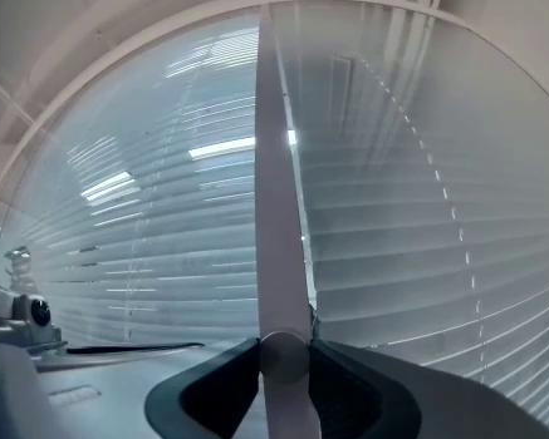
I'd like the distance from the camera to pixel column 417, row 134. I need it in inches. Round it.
8 in
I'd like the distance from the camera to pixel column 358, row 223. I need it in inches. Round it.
6 in
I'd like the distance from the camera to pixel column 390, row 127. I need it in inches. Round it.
8 in
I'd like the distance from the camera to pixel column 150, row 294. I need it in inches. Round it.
6 in
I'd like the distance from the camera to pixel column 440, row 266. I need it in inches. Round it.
5 in
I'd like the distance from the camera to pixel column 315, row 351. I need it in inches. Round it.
3 in
